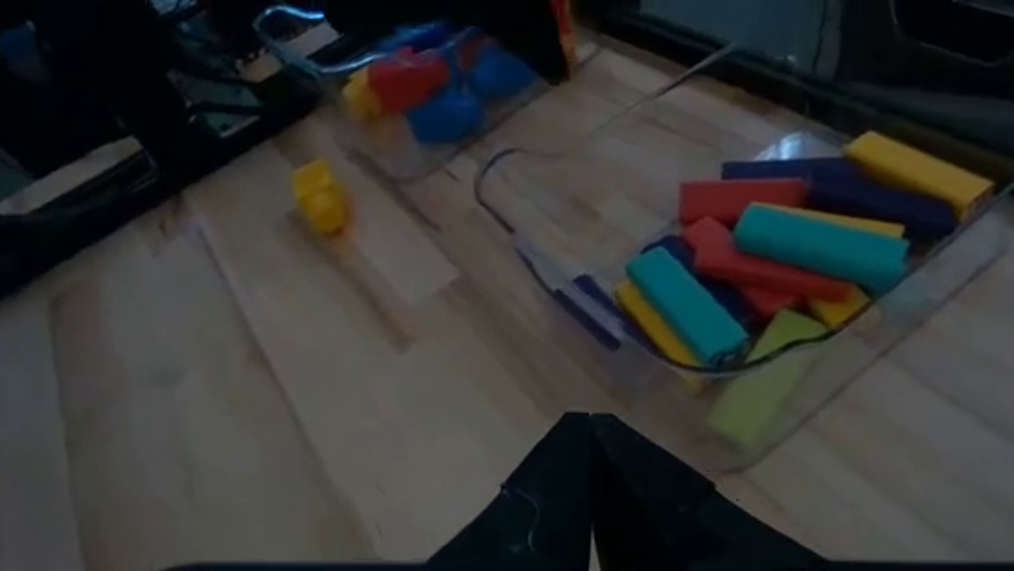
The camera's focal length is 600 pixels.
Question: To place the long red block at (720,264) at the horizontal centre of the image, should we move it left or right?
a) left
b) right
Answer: a)

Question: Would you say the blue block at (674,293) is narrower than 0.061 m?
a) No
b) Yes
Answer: b)

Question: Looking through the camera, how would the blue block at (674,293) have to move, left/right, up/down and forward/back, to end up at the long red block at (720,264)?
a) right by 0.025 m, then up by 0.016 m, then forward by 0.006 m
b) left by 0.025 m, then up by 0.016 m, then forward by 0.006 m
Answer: a)

